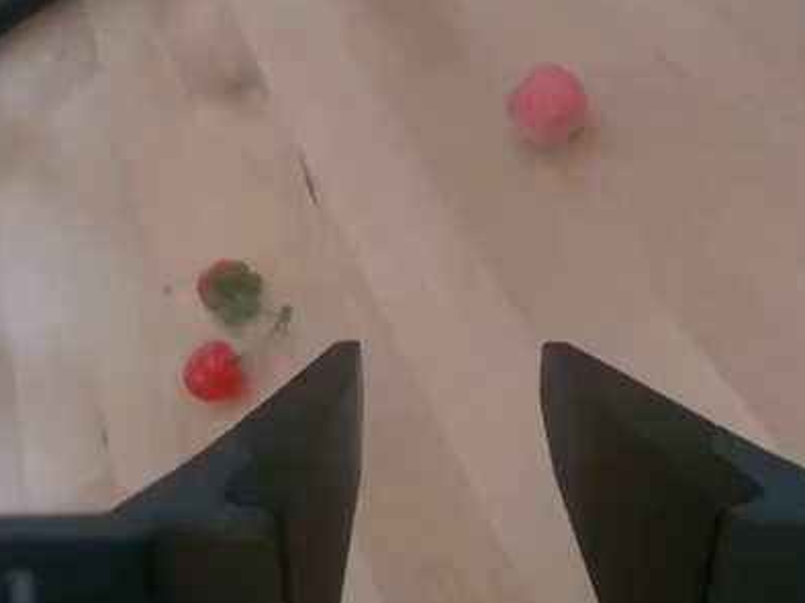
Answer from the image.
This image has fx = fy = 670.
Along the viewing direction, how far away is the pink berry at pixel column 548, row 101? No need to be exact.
27 centimetres
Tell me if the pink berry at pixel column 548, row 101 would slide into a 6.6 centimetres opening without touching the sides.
yes
